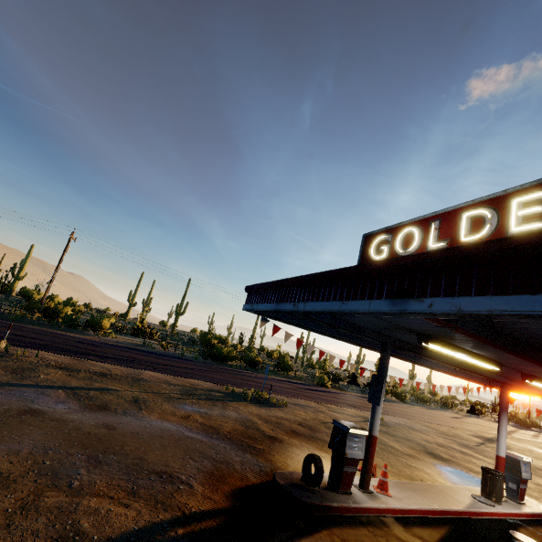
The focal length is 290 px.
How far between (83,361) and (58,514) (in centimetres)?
1114

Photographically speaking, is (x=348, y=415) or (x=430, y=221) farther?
(x=348, y=415)

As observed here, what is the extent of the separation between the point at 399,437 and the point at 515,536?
8.39 m

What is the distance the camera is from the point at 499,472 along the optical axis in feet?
32.8

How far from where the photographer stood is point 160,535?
14.4 feet

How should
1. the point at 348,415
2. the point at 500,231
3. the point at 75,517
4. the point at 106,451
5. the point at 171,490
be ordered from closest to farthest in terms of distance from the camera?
1. the point at 75,517
2. the point at 500,231
3. the point at 171,490
4. the point at 106,451
5. the point at 348,415

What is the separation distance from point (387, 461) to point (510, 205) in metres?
10.7

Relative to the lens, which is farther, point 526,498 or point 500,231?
point 526,498

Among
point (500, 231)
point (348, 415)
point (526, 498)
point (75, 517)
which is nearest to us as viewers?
point (75, 517)

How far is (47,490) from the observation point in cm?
472

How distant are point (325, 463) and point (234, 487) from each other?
160 inches

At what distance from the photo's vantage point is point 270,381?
2384cm

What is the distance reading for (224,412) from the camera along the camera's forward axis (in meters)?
11.7

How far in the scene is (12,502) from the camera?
4277 millimetres

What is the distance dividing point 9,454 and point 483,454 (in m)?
22.8

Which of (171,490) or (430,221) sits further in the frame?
(430,221)

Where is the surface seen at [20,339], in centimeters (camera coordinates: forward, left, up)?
(1476, 1277, -352)

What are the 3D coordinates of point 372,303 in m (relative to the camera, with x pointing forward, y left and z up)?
(4.48, -1.55, -0.51)

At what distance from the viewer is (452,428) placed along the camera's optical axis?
2493 cm

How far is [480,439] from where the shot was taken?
2294 centimetres

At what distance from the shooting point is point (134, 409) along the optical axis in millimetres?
9462

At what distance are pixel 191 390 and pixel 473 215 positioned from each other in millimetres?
13018

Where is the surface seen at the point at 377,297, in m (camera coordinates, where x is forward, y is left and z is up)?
(4.47, -1.62, -0.41)
